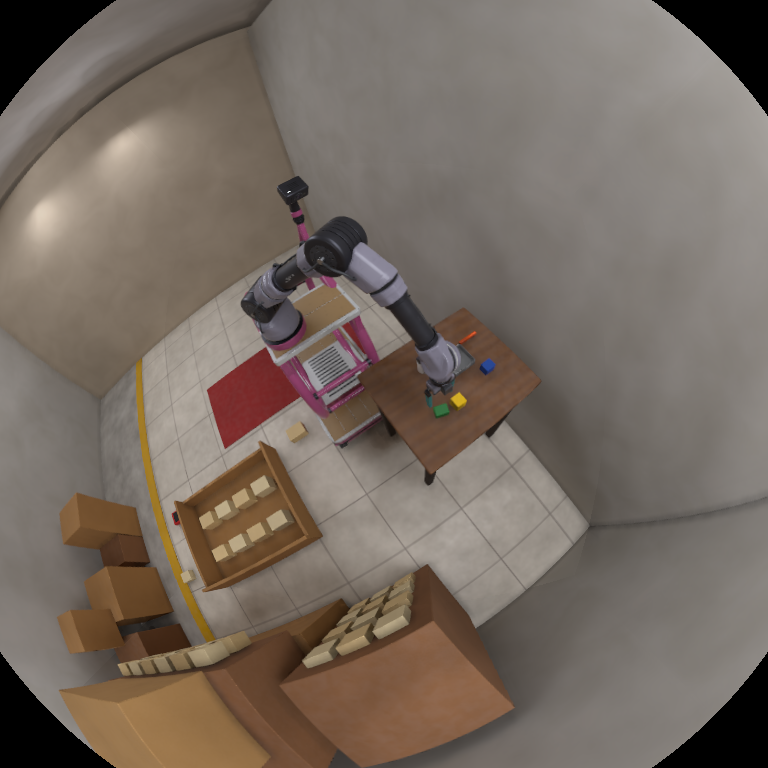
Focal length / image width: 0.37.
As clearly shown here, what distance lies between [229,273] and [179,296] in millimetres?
649

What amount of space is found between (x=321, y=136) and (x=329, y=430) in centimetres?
202.3

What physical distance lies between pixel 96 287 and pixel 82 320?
450 millimetres

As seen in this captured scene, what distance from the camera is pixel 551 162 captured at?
518mm

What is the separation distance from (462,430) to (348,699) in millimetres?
1001

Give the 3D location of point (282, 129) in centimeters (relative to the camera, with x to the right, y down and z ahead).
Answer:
(-94.7, -237.4, 174.9)

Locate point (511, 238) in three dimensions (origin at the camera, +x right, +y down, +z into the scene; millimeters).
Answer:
(464, -529, 861)

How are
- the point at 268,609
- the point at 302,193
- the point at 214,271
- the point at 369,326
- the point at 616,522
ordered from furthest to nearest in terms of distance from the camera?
the point at 214,271
the point at 369,326
the point at 268,609
the point at 616,522
the point at 302,193

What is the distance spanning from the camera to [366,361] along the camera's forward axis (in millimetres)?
1248

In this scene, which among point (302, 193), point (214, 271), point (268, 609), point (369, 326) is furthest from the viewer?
point (214, 271)

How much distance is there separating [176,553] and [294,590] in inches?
43.93

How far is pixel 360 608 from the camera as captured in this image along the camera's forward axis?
1.039 metres

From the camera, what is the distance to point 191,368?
2372 millimetres

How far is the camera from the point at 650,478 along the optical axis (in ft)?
2.458

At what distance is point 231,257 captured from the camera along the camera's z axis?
260.5 centimetres

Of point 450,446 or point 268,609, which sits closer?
point 450,446

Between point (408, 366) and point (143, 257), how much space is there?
2890 millimetres

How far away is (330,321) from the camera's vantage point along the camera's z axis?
1024 millimetres

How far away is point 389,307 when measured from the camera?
1.981ft

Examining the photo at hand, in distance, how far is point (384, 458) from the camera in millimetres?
1765

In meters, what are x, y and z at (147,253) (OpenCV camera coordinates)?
(-2.370, -1.308, 1.907)

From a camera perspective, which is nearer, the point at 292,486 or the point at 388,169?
the point at 388,169

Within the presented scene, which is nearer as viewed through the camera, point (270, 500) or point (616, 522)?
point (616, 522)
